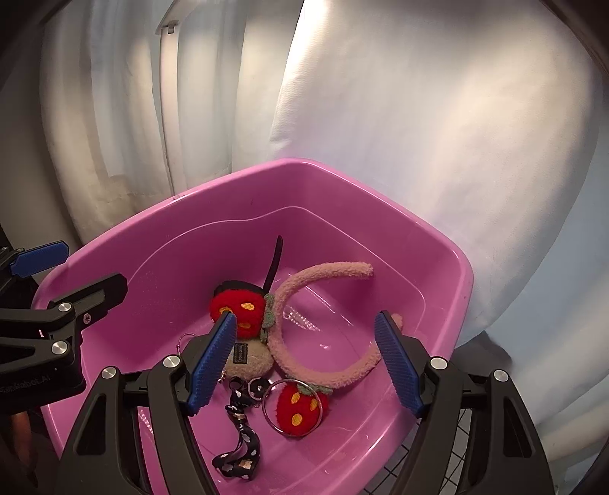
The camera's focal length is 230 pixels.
**If I'm looking through this camera, how far away is the strawberry @ (299,407)? Roughly is fine.**
0.22 meters

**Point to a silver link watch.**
Not in frame

